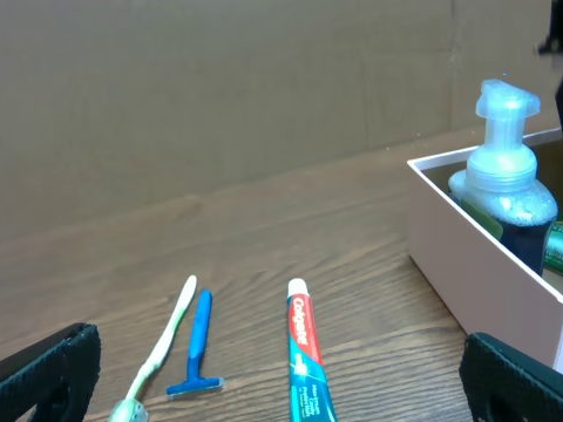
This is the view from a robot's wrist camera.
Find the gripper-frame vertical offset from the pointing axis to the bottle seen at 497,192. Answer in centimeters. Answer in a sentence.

For the arm to point straight at the bottle seen at 497,192, its up/down shift in gripper coordinates is 2.8 cm down.

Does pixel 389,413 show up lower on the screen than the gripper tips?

Yes.

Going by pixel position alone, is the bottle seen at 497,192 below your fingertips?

No.

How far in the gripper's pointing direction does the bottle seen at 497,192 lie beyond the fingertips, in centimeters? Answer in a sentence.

The forward distance from the fingertips along the gripper's axis to the bottle seen at 497,192 is 16.3 cm.

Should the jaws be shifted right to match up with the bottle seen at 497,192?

Yes.

